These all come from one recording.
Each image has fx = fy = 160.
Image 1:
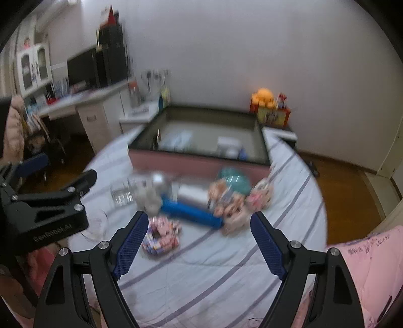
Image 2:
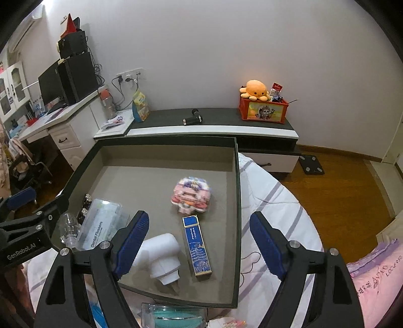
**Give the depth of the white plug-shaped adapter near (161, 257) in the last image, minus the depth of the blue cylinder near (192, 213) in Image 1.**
-9.0 cm

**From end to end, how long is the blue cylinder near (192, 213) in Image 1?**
Approx. 9.8 cm

